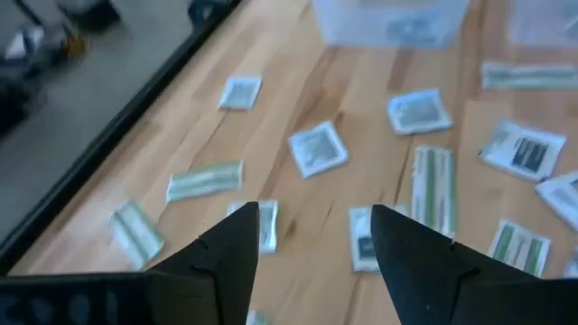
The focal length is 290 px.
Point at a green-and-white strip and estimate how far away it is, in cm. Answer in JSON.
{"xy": [139, 238], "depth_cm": 30.0}
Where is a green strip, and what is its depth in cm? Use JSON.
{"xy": [530, 262], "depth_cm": 21.7}
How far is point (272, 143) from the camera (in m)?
0.34
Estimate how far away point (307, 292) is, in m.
0.24
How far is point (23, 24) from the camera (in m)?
2.68
